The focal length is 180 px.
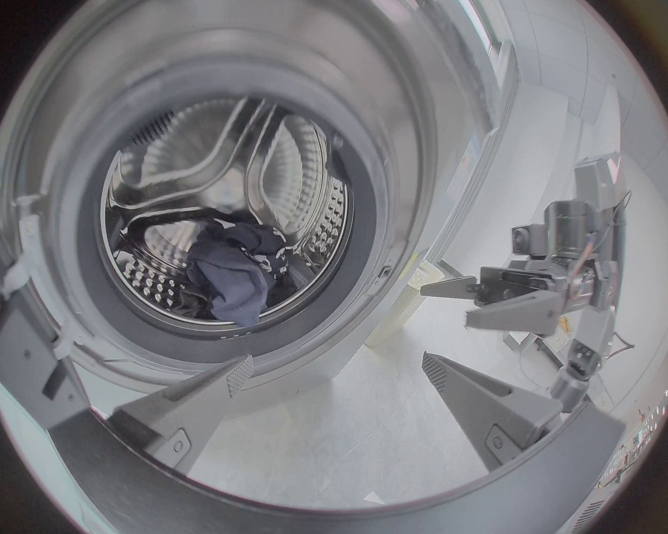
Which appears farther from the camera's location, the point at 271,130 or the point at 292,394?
the point at 292,394

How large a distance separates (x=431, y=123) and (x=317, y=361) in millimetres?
409

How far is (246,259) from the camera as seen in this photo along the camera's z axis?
0.29m

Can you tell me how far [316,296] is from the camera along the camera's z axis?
293 millimetres

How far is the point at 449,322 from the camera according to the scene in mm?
1118

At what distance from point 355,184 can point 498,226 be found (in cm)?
235.0

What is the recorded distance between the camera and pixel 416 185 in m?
0.18

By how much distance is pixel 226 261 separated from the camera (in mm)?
277

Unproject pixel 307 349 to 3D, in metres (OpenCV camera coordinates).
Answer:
(-0.044, 0.139, 0.284)

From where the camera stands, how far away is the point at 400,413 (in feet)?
1.64

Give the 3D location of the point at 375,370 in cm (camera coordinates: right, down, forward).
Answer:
(16.2, 40.4, 63.5)

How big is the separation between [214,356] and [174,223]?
0.29m

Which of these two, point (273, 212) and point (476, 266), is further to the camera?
point (476, 266)

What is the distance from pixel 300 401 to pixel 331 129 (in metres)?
0.61

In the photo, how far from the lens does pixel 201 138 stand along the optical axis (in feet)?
0.76

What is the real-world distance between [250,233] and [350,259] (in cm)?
21.3

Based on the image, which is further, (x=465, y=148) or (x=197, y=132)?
(x=197, y=132)

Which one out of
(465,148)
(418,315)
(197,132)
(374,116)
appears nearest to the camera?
(374,116)

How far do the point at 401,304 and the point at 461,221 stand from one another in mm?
1870

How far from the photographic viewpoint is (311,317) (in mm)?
273

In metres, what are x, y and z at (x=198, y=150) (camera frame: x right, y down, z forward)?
(-0.240, -0.207, 0.240)

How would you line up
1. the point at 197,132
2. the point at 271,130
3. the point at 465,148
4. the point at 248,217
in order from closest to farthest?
the point at 465,148 → the point at 197,132 → the point at 271,130 → the point at 248,217

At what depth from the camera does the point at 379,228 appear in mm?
192
